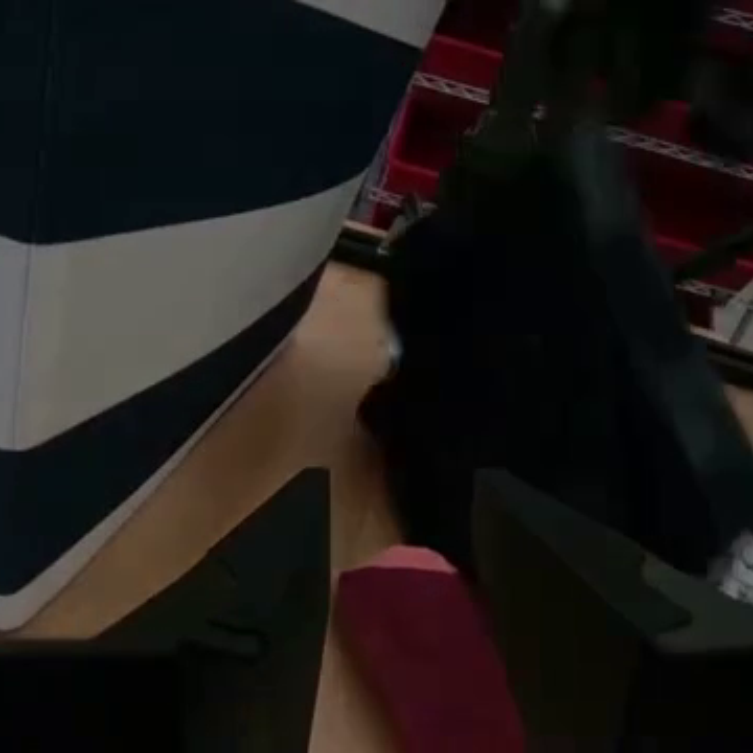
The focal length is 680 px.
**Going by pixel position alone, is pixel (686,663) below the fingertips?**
Yes.

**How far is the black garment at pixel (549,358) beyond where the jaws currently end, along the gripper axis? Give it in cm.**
Something like 22.6 cm.

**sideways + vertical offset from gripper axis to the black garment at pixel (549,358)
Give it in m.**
Move 0.092 m right and 0.049 m down.

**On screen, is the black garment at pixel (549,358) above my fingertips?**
Yes.

